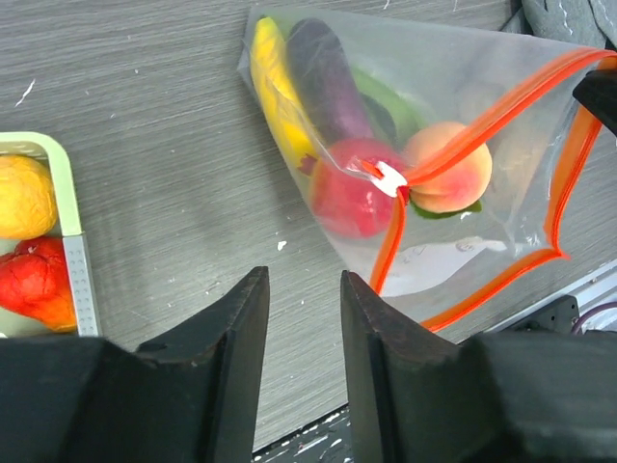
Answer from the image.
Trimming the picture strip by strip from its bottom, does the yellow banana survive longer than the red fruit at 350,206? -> yes
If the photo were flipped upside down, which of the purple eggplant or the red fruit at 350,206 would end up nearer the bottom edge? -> the purple eggplant
